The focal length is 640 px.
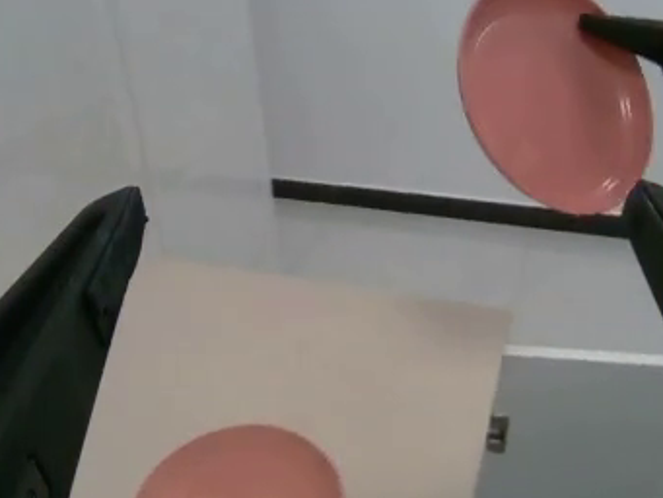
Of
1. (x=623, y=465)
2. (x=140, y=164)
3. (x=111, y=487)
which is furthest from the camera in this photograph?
(x=140, y=164)

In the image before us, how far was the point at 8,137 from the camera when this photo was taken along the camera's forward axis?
2.358 feet

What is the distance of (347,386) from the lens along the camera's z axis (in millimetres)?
629

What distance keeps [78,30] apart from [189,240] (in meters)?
0.436

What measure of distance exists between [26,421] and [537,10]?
48.8 cm

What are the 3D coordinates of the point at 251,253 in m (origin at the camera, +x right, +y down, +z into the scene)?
(-0.176, 0.011, 1.402)

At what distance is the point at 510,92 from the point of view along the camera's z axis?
18.49 inches

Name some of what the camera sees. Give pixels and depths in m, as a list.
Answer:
- pink plate (549, 92): 0.480 m
- bowl (234, 495): 0.494 m

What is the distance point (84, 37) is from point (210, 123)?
35.3 centimetres

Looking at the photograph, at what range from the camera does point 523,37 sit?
0.480 m

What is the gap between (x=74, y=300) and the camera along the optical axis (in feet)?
0.320

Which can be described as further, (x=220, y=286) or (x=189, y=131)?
(x=189, y=131)

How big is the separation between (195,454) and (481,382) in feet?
0.925

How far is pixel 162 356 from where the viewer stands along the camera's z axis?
0.695 metres

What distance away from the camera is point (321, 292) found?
0.774 m

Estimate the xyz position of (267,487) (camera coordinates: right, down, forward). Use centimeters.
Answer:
(-5.0, 18.5, 49.5)

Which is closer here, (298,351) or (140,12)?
(298,351)

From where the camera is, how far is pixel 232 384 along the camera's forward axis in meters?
0.645
